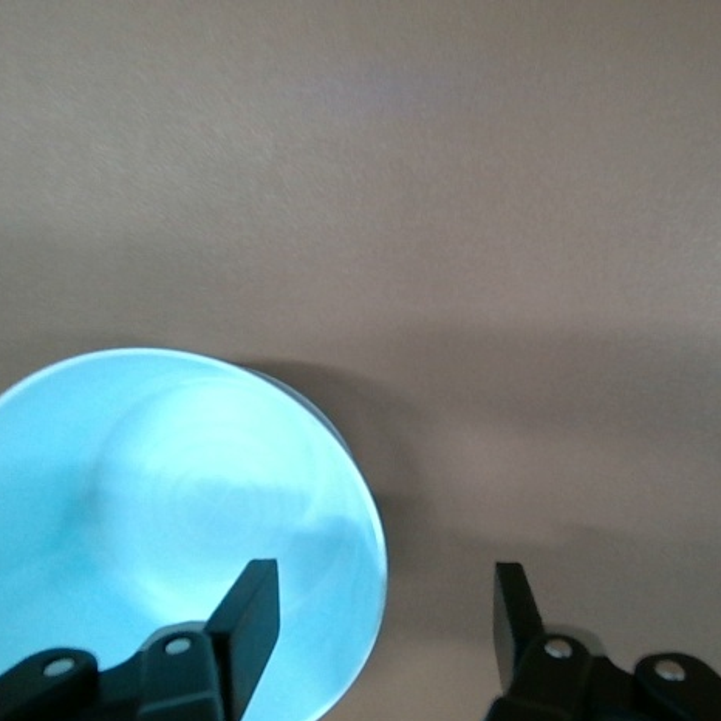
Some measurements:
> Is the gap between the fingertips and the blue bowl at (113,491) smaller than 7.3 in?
yes
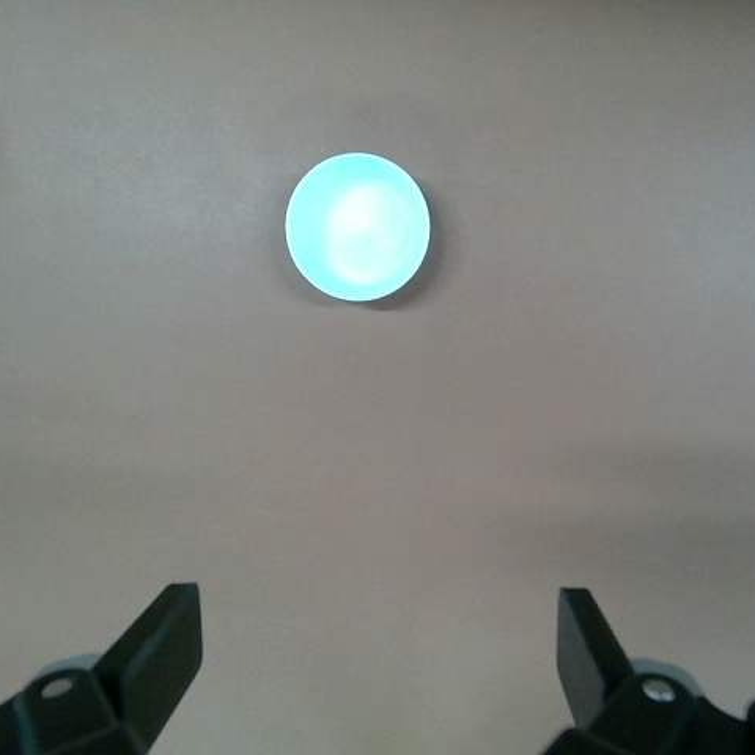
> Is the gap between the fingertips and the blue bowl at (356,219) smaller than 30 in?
yes
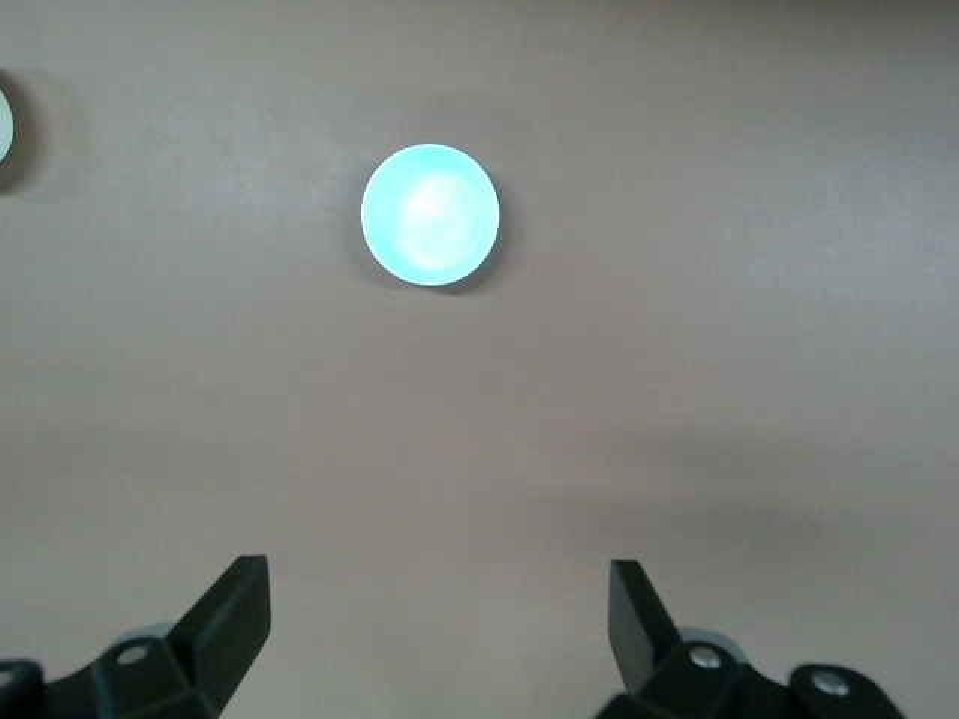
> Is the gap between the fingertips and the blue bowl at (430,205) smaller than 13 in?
no
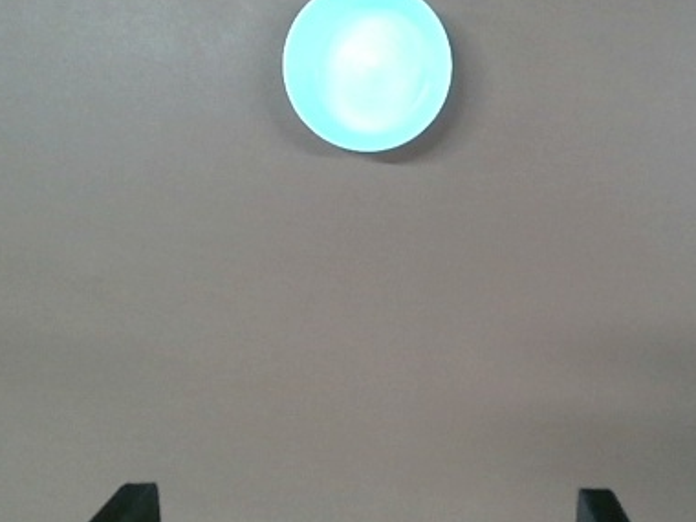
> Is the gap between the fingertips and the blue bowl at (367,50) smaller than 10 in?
no
